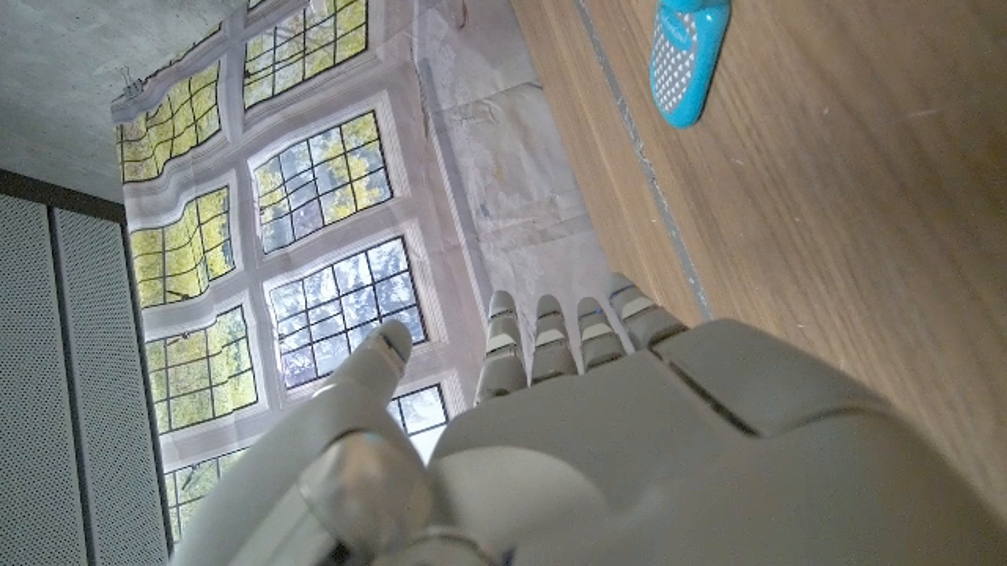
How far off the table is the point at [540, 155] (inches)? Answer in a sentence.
The point at [540, 155] is 1.5 inches above the table.

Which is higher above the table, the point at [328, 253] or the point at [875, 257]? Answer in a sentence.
Of the point at [328, 253] and the point at [875, 257], the point at [328, 253] is higher.

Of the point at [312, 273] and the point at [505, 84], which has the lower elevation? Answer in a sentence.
Of the point at [312, 273] and the point at [505, 84], the point at [505, 84] is lower.

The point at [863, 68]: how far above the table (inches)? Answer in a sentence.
Relative to the table, the height of the point at [863, 68] is 0.0 inches.

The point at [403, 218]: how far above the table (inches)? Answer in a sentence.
Measured up from the table, the point at [403, 218] is at 11.2 inches.

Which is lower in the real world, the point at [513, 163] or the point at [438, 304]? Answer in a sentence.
Of the point at [513, 163] and the point at [438, 304], the point at [513, 163] is lower.

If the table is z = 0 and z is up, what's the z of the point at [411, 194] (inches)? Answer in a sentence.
Measured up from the table, the point at [411, 194] is at 10.2 inches.

